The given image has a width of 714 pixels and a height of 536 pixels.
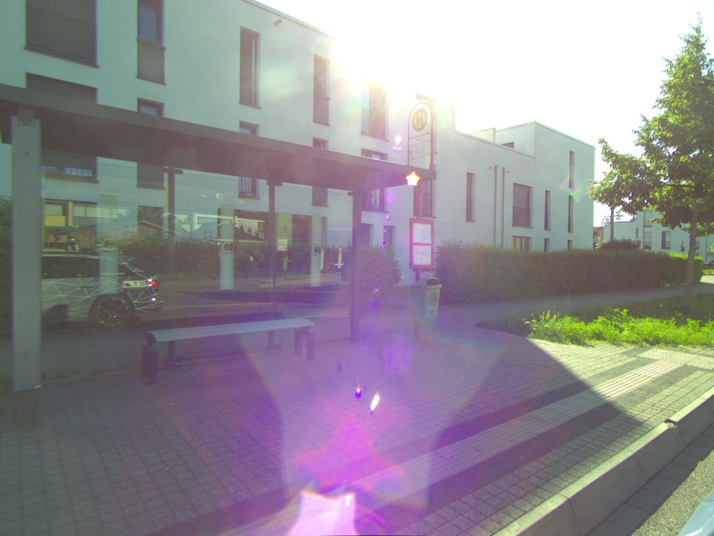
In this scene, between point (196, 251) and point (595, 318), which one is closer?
point (196, 251)

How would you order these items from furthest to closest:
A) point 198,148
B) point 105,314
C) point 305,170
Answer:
point 105,314 → point 305,170 → point 198,148

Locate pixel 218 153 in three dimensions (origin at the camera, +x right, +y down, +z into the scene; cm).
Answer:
(-139, -112, 455)

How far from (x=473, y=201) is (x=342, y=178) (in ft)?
56.9

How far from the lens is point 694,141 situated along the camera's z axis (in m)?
10.3

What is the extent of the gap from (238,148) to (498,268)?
10373mm

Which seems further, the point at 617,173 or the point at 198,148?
the point at 617,173

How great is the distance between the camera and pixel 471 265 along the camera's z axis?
1236 cm

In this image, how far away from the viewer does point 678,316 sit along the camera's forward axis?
31.5 ft

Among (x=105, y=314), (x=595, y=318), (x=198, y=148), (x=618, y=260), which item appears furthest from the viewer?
(x=618, y=260)

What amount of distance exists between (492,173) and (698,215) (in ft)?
40.1

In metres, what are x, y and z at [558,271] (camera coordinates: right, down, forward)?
(7.08, 0.12, 15.29)

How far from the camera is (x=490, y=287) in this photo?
13.0m

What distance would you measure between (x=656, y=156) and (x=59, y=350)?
13612 mm

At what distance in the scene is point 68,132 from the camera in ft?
12.8

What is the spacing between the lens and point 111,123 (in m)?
3.61

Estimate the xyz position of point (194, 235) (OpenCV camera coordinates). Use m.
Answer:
(-4.80, -0.93, 13.35)

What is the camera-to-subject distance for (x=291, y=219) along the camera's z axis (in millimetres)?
15321

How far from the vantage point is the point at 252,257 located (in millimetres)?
8559

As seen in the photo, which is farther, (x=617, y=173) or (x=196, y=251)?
(x=617, y=173)

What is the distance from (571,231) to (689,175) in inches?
749

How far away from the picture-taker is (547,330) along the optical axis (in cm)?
762

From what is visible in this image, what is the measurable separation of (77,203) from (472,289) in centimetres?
1071
